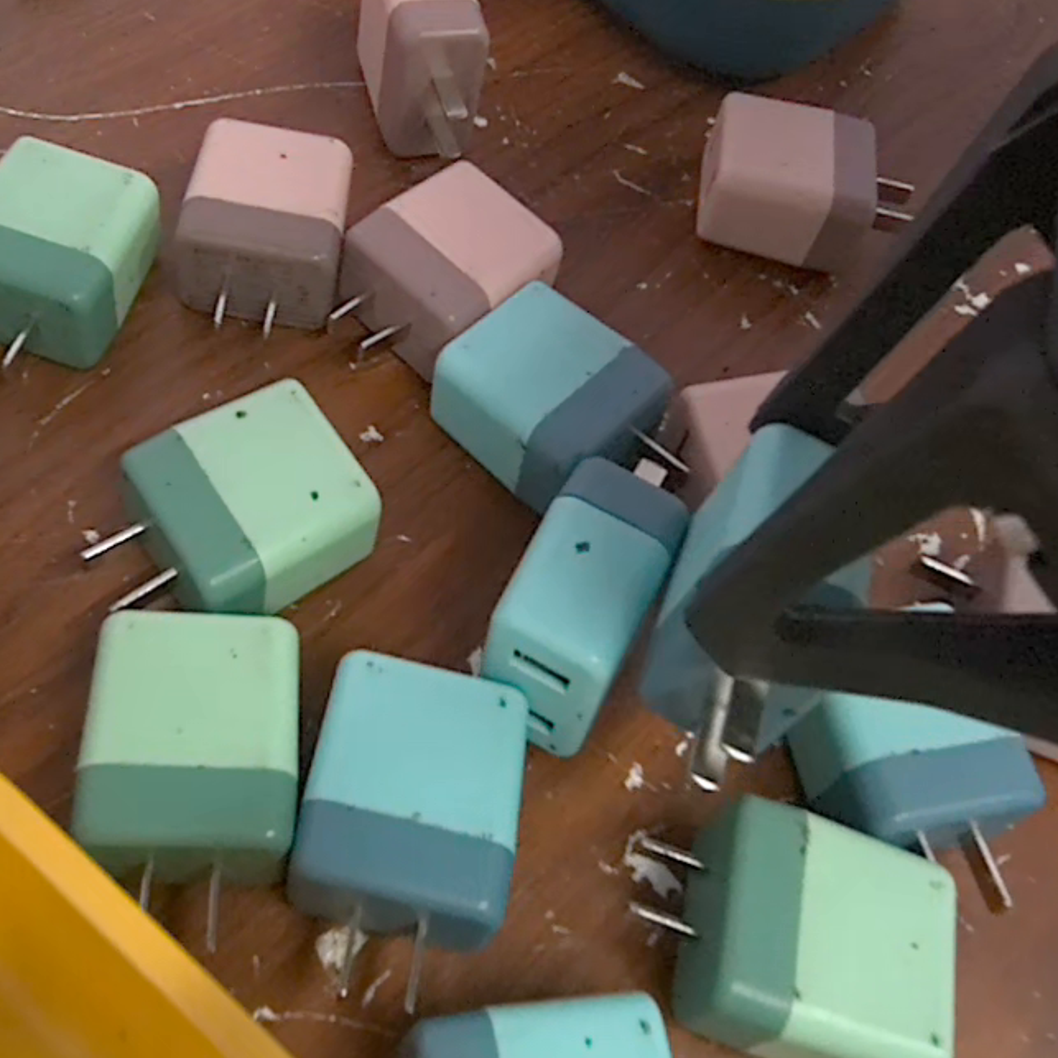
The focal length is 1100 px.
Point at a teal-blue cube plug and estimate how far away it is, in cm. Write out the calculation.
Position in the image: (593, 571)
Edge pixels: (526, 701), (639, 478)
Size in the image = sqrt((639 - 526)^2 + (701 - 478)^2) = 250 px
Physical size: about 5.0 cm
Distance from the camera = focal length * physical size / size in the image = 1100 * 5.0 / 250 = 22.0 cm
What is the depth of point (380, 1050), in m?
0.212
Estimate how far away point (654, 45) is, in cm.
37.7
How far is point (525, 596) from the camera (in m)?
0.222
